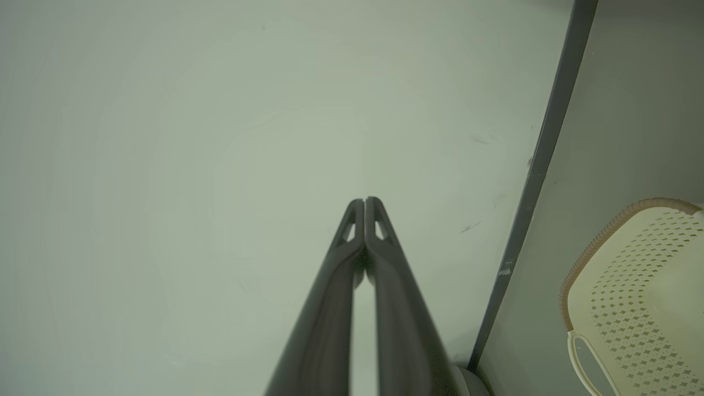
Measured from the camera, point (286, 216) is 24.7in away.
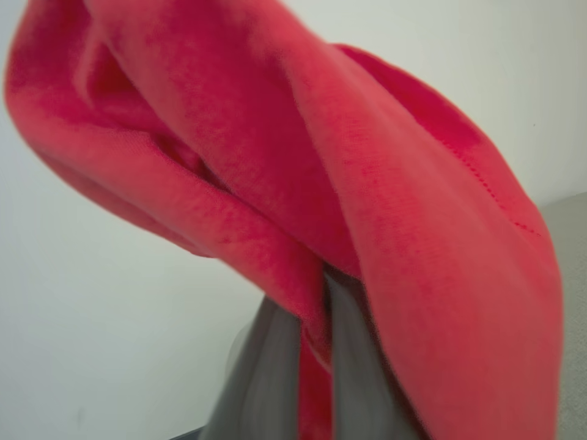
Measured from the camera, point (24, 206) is 16.9in away.
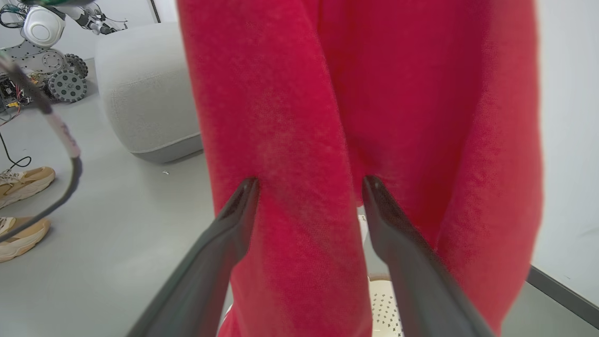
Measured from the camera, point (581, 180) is 15.5in away.
